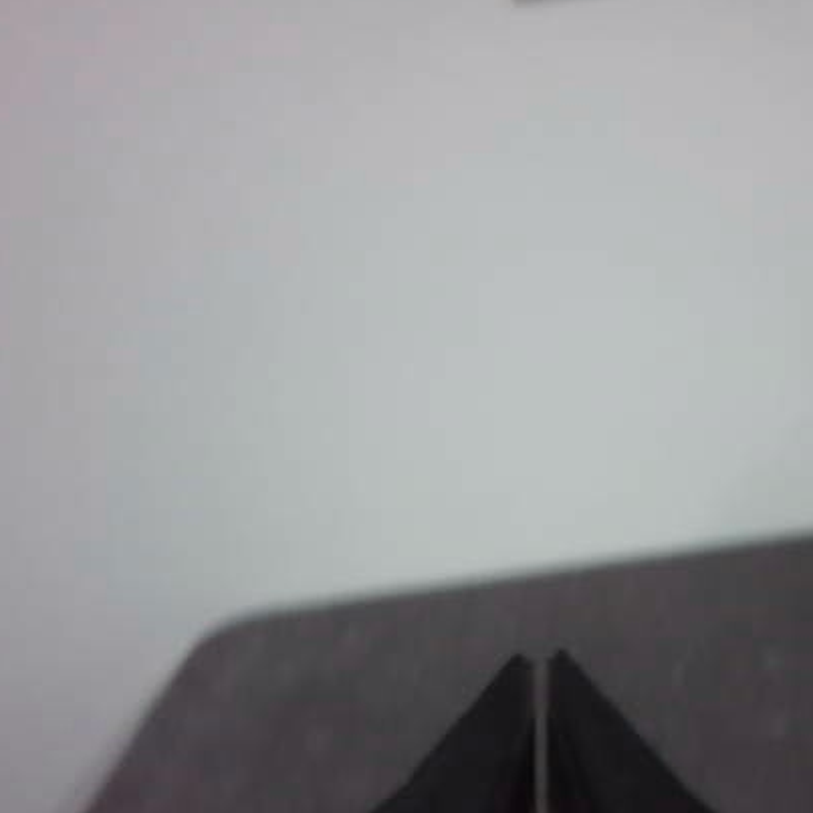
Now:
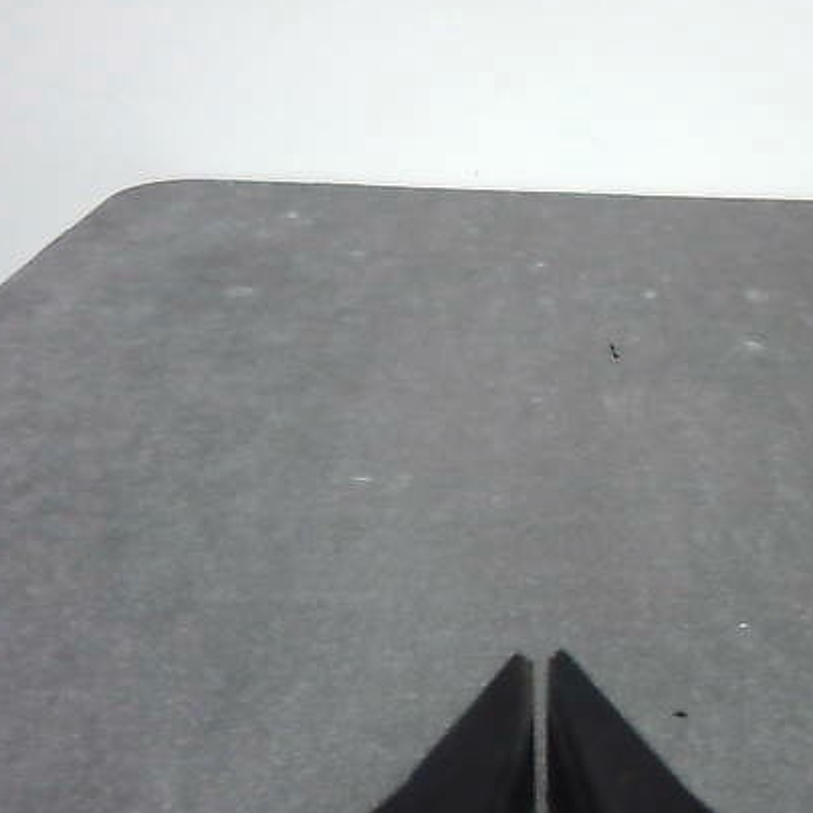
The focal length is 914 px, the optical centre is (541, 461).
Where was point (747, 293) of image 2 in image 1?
[761, 657]
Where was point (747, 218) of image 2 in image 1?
[749, 563]
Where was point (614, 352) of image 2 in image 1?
hidden
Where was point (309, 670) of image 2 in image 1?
out of view
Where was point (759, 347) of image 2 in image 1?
[782, 725]
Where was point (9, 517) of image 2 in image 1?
out of view
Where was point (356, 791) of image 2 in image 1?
out of view
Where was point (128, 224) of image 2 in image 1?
[205, 675]
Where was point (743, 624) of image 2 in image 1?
out of view
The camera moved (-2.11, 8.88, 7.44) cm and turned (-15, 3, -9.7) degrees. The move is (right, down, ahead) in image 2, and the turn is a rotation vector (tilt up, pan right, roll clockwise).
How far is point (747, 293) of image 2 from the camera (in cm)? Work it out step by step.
Same point in image 1: (761, 657)
Lens distortion: small
Without the rotation = (761, 657) rotated by (15, -3, 9.7) degrees = (691, 444)
Disparity in y = 444 - 293 = 151 px
Pixels from centre = 444 - 461 = -17 px
Depth = (focal length * move down - pixels from centre * move ahead) / disparity = (914 * 8.88 - (-17) * 7.44) / 151 = (8116.32 - (-126.48)) / 151 = 8242.8 / 151 = 54.6 cm
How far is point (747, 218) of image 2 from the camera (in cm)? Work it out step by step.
Same point in image 1: (749, 563)
Lens distortion: small
Without the rotation = (749, 563) rotated by (15, -3, 9.7) degrees = (700, 353)
Disparity in y = 353 - 218 = 135 px
Pixels from centre = 353 - 461 = -108 px
Depth = (focal length * move down - pixels from centre * move ahead) / disparity = (914 * 8.88 - (-108) * 7.44) / 135 = (8116.32 - (-803.52)) / 135 = 8919.84 / 135 = 66.1 cm
